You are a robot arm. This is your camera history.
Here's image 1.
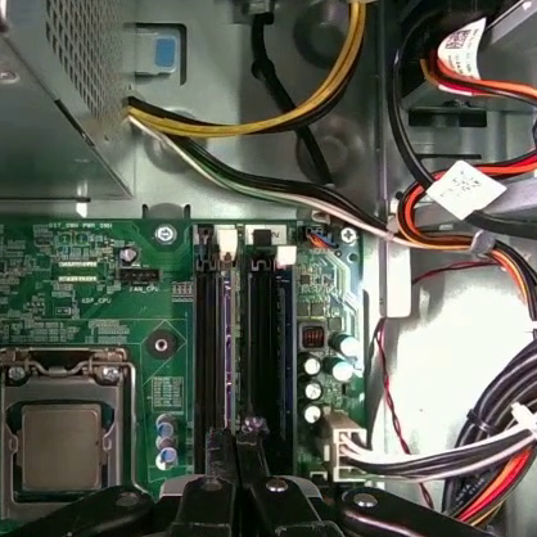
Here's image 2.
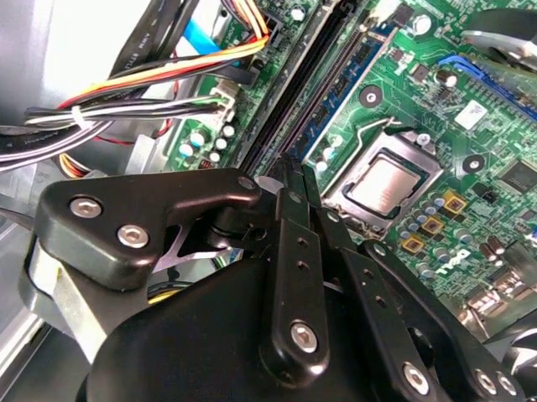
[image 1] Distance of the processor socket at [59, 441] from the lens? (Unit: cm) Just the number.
19.1
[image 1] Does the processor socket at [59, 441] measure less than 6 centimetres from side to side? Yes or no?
yes
